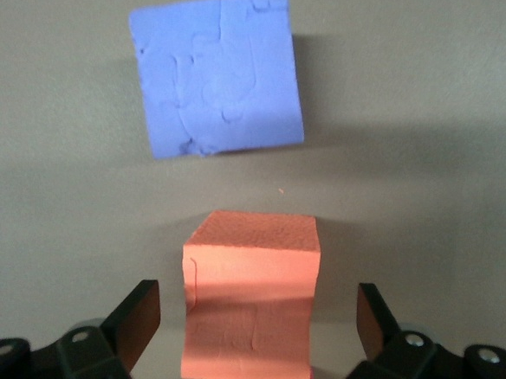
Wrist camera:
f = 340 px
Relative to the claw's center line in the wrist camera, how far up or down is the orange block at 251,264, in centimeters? 2.7 cm up.
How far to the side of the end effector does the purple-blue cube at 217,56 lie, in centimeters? 1.4 cm to the left.
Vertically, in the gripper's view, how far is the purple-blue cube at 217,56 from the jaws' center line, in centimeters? 11.0 cm up.
